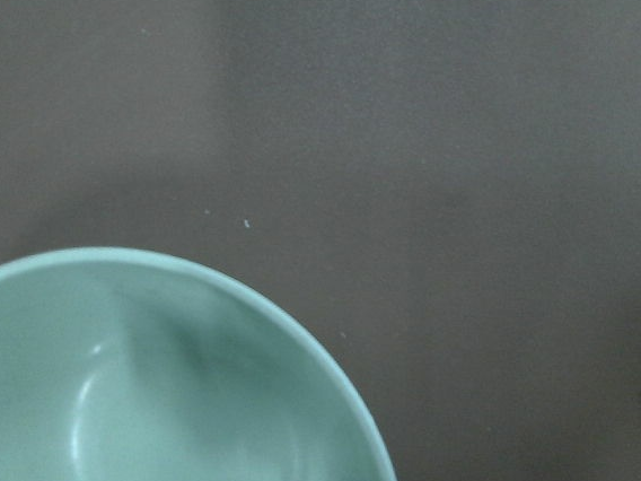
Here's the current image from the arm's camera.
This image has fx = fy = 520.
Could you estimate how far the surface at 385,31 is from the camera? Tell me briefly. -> Approximately 16.8 cm.
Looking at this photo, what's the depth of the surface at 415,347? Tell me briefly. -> About 16.6 cm from the camera.
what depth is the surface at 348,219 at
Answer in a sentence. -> The depth is 16.8 cm.
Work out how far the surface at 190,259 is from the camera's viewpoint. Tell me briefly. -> Roughly 17.1 cm from the viewpoint.
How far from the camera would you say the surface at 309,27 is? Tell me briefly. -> Roughly 16.9 cm.
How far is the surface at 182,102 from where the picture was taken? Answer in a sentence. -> The camera is 17.2 cm from the surface at 182,102.
